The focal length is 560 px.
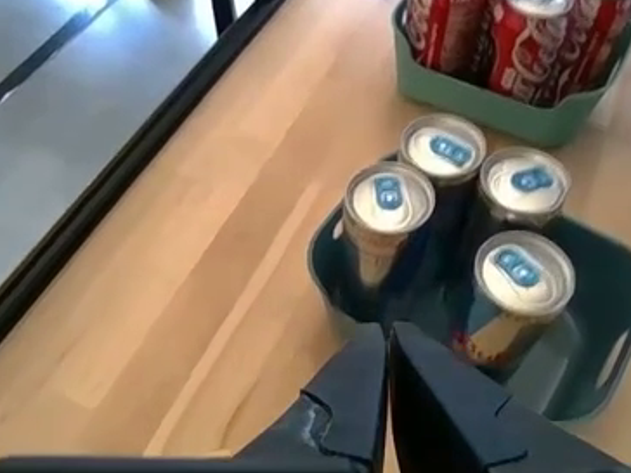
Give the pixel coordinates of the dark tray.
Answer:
(605, 321)

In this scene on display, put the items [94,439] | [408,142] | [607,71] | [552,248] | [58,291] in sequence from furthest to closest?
1. [607,71]
2. [58,291]
3. [94,439]
4. [408,142]
5. [552,248]

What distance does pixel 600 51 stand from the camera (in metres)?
0.50

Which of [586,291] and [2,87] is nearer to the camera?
[586,291]

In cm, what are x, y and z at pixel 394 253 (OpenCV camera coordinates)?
(4.7, 1.0, 33.4)

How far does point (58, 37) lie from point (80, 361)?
200.6 cm

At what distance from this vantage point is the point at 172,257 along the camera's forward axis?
1.543 ft

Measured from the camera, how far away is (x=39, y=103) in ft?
6.14

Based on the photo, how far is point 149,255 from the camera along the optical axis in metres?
0.47

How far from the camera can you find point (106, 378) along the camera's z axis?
0.41 m

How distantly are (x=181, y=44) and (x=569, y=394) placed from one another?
1.96m

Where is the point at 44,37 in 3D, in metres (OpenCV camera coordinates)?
(-1.006, -0.738, 2.093)

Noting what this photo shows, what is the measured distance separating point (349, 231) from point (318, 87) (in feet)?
0.99

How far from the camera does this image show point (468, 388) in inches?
2.93

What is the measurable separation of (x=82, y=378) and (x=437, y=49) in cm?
40.8

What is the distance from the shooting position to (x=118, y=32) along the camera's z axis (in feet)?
6.88

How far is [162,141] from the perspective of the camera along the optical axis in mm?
543

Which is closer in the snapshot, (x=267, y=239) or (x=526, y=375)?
(x=526, y=375)
